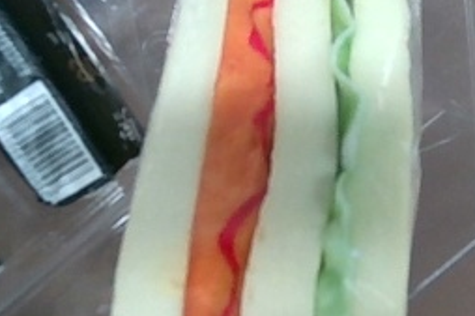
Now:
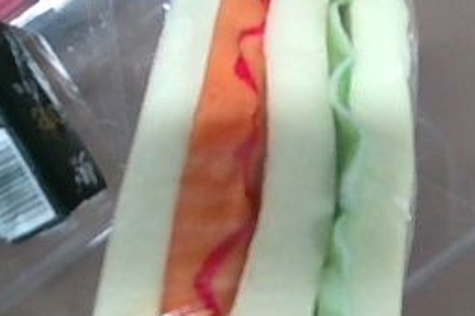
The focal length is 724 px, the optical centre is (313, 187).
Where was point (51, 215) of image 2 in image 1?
[97, 175]
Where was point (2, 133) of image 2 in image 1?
[39, 86]
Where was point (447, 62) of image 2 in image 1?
out of view
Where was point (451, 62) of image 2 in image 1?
out of view
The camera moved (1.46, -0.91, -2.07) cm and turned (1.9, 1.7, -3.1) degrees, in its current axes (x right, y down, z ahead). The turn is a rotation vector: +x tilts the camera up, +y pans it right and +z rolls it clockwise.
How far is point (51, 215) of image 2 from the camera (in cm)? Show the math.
Same point in image 1: (97, 175)
Lens distortion: small
Without the rotation = (97, 175) rotated by (-1.9, -1.7, 3.1) degrees = (74, 187)
Shift in y = 187 - 215 = -28 px
Pixels from centre = 187 - 187 = 0 px
Depth = (focal length * move down - pixels from centre * move ahead) / shift = (724 * (-0.91) - 0 * (-2.07)) / (-28) = (-658.84 - 0) / (-28) = -658.84 / (-28) = 23.5 cm
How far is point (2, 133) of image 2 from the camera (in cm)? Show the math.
Same point in image 1: (39, 86)
Lens distortion: small
Without the rotation = (39, 86) rotated by (-1.9, -1.7, 3.1) degrees = (21, 94)
Shift in y = 94 - 133 = -39 px
Pixels from centre = 94 - 187 = -93 px
Depth = (focal length * move down - pixels from centre * move ahead) / shift = (724 * (-0.91) - (-93) * (-2.07)) / (-39) = (-658.84 - 192.51) / (-39) = -851.35 / (-39) = 21.8 cm
